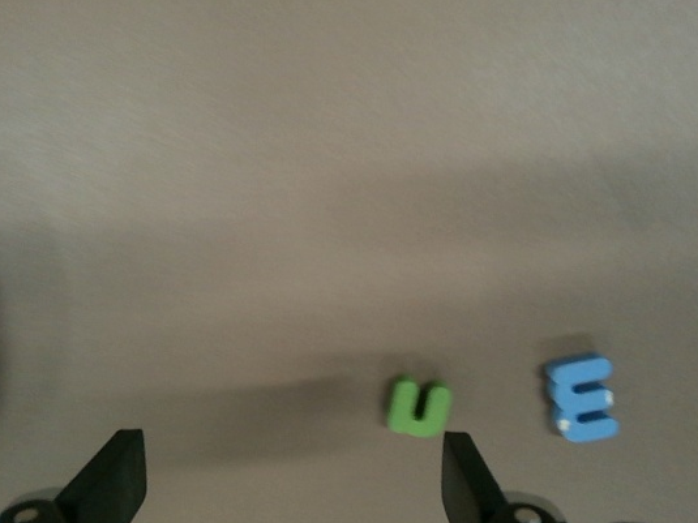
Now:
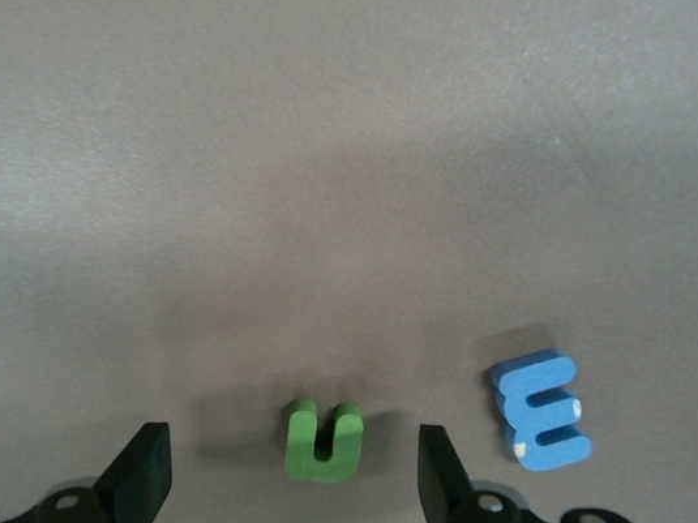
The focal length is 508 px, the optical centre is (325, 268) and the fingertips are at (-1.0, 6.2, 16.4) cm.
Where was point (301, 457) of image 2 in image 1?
[401, 416]
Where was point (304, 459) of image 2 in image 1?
[404, 418]
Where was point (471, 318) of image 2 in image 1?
[530, 324]
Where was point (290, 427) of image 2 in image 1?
[394, 393]
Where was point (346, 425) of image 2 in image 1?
[438, 396]
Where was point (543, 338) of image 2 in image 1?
[587, 343]
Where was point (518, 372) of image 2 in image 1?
[566, 367]
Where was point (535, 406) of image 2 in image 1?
[578, 393]
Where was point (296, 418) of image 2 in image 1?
[401, 386]
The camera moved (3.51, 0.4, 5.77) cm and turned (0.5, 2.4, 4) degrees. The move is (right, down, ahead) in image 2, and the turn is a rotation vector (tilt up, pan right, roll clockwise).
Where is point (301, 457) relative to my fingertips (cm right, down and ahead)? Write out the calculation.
Same point in image 1: (401, 416)
Lens distortion: small
Corrected for the turn = (401, 416) rotated by (-0.5, -2.4, -4) degrees = (390, 415)
Parallax in x = 390 - 301 = 89 px
Pixels from centre = 390 - 325 = 65 px
Depth = (focal length × move right - pixels from centre × move ahead) / parallax = (508 × 3.51 - 65 × 5.77) / 89 = (1783.08 - 375.05) / 89 = 1408.03 / 89 = 15.8 cm
Right of the camera = (x - centre x) × depth / focal length = (301 - 325) × 15.8 / 508 = -0.7 cm
Down from the camera = (y - centre y) × depth / focal length = (457 - 268) × 15.8 / 508 = 5.9 cm
From the fingertips = (right, down, depth) - fingertips = (-0.7, 5.9, 15.8) - (-1.0, 6.2, 16.4) = (0.3, -0.3, -0.6) cm
Would the fingertips close on that exact spot? yes
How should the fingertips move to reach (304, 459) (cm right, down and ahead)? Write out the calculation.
Same point in image 1: (404, 418)
Lens distortion: small
Corrected for the turn = (404, 418) rotated by (-0.5, -2.4, -4) degrees = (393, 417)
Parallax in x = 393 - 304 = 89 px
Pixels from centre = 393 - 325 = 68 px
Depth = (focal length × move right - pixels from centre × move ahead) / parallax = (508 × 3.51 - 68 × 5.77) / 89 = (1783.08 - 392.36) / 89 = 1390.72 / 89 = 15.6 cm
Right of the camera = (x - centre x) × depth / focal length = (304 - 325) × 15.6 / 508 = -0.6 cm
Down from the camera = (y - centre y) × depth / focal length = (459 - 268) × 15.6 / 508 = 5.9 cm
From the fingertips = (right, down, depth) - fingertips = (-0.6, 5.9, 15.6) - (-1.0, 6.2, 16.4) = (0.4, -0.3, -0.8) cm
Would the fingertips close on that exact spot? yes
